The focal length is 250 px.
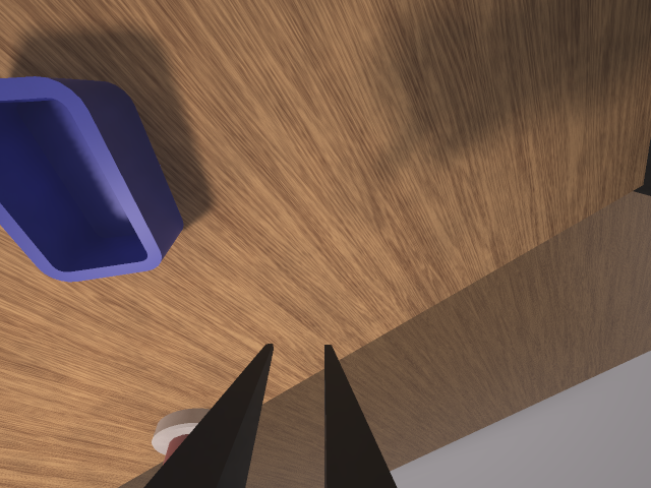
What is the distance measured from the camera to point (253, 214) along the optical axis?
19.8 cm

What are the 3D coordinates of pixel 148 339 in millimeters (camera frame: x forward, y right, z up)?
(246, -178, -95)

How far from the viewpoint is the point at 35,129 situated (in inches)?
5.65

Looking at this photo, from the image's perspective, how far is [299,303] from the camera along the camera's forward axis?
0.257 m

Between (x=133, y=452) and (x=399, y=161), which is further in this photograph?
(x=133, y=452)

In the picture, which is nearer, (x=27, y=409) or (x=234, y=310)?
(x=234, y=310)

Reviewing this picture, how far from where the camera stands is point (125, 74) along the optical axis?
0.141 meters

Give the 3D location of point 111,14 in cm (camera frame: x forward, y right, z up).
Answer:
(12.8, -11.1, 11.9)

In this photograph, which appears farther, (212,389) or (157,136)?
(212,389)

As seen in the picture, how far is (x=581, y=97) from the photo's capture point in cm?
19.6

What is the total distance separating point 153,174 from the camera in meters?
0.157

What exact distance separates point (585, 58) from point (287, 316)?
328mm

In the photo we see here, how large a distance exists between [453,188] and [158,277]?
270 mm

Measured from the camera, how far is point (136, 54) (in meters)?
0.137

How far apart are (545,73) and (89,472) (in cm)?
70.5

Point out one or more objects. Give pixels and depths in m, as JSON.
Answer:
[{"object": "tray", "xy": [71, 185], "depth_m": 0.162}]

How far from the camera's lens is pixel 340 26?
0.147 m

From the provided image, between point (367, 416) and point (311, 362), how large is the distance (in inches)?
99.07
